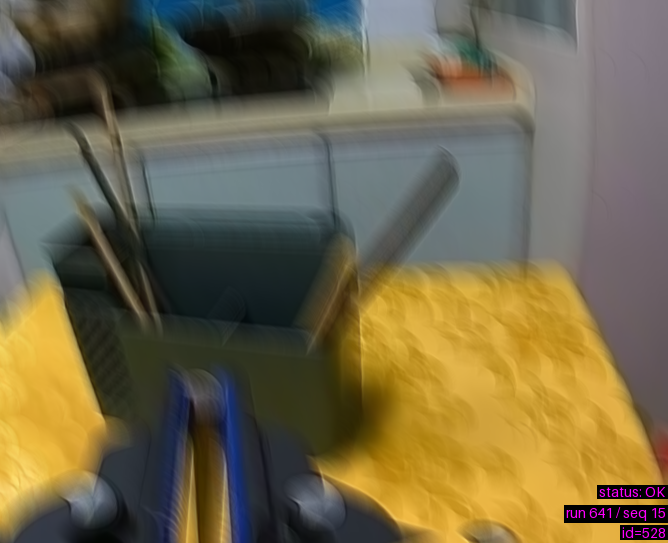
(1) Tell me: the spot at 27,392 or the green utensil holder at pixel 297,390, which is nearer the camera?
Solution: the green utensil holder at pixel 297,390
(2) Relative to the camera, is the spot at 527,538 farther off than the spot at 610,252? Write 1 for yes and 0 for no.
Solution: 0
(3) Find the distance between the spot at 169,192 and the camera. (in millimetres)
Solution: 1097 millimetres
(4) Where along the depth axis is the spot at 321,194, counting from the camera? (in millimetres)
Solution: 1091 millimetres
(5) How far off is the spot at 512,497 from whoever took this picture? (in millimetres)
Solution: 367 millimetres
